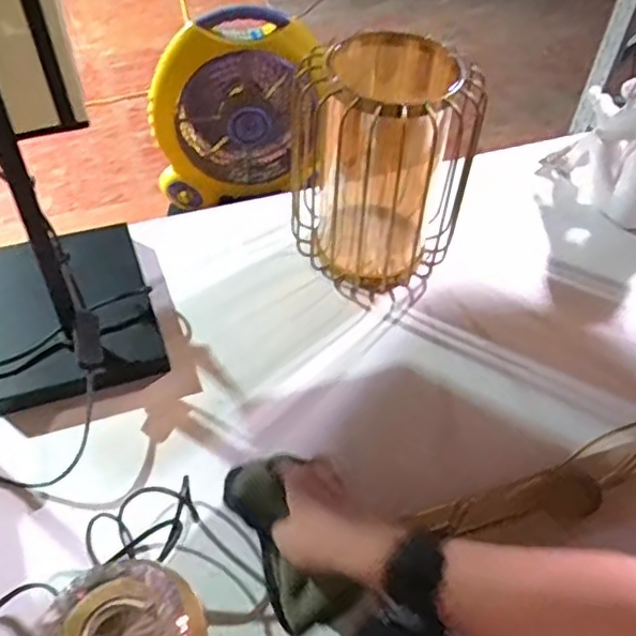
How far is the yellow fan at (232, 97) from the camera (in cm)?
135.8
